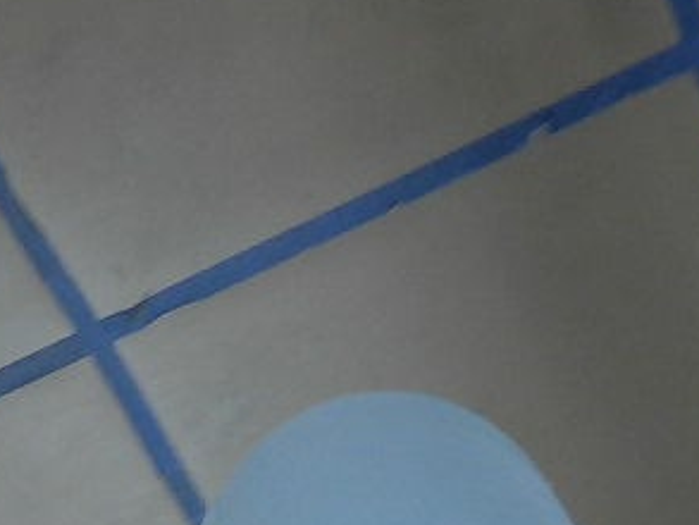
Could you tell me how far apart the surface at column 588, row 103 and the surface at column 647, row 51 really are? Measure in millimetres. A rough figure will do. Approx. 26mm.
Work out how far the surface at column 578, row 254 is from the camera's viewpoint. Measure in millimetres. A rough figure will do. Approx. 403mm.
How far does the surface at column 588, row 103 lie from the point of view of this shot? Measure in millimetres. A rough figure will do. Approx. 383mm.
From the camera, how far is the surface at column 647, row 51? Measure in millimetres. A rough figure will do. Approx. 377mm.
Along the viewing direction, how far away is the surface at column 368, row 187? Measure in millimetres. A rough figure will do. Approx. 395mm.
